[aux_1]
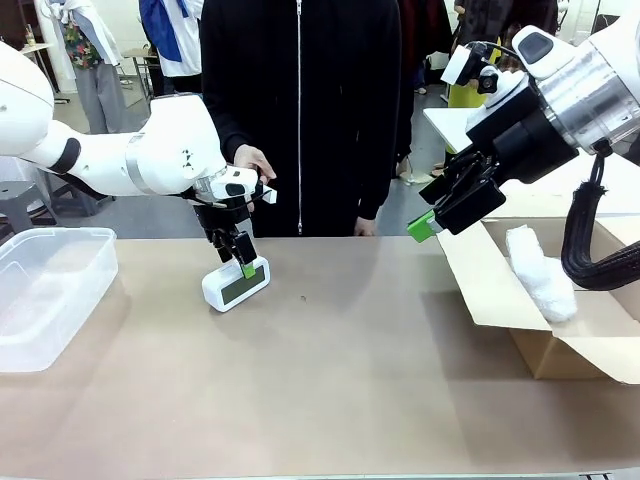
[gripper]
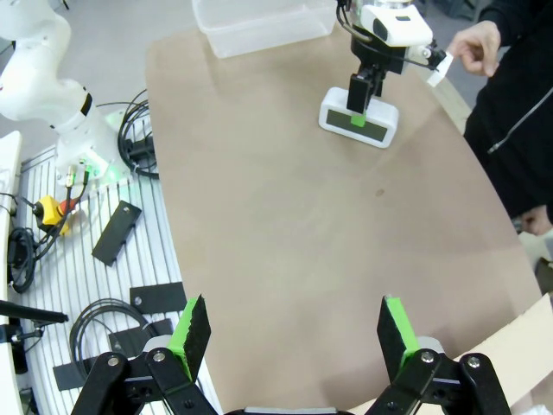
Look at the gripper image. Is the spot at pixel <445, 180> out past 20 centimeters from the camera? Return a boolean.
true

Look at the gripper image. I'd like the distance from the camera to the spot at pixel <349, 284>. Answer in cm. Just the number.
46.1

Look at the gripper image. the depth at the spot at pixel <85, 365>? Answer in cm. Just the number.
53.4

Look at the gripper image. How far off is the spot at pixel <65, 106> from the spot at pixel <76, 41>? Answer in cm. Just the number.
255.4

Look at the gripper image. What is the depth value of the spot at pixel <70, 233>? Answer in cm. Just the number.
66.8

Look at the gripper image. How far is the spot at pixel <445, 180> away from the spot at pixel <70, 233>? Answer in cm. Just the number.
84.9

